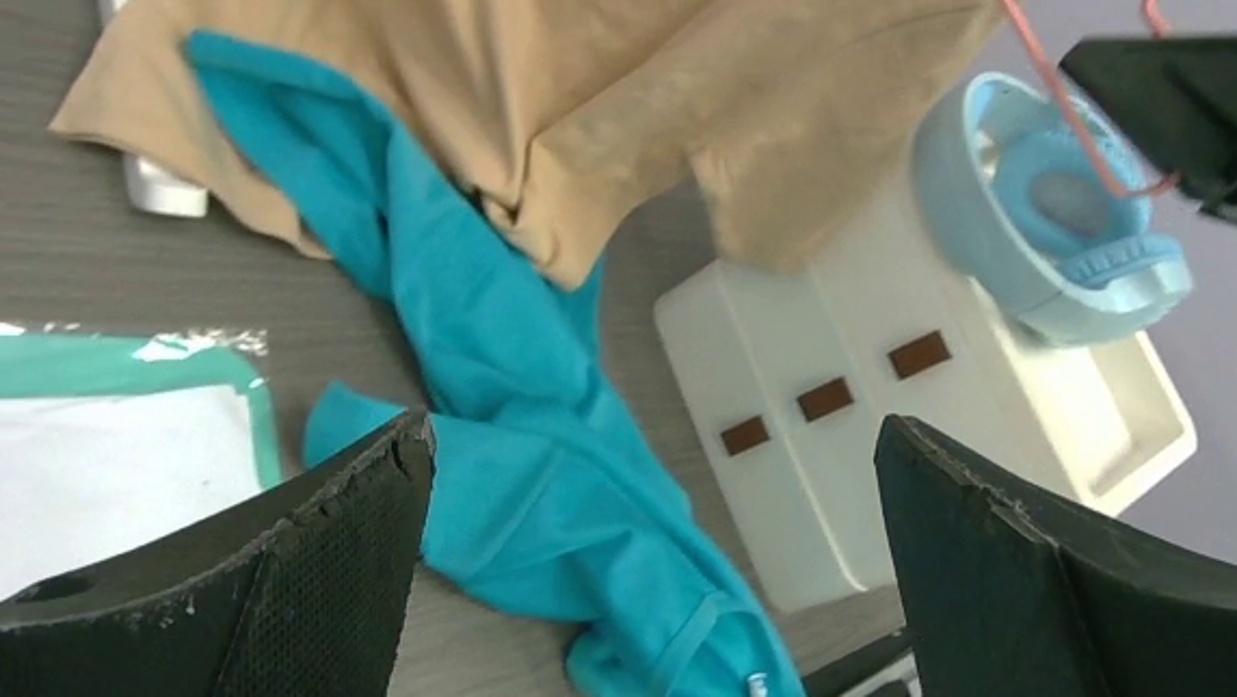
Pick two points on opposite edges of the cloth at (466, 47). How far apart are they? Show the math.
True span ≈ 48.0 cm
Edges: (96, 47), (978, 47)
Span in the image = 978 - 96 = 882 px
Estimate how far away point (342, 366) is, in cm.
48.3
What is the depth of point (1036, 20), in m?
0.84
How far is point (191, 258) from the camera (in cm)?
44.9
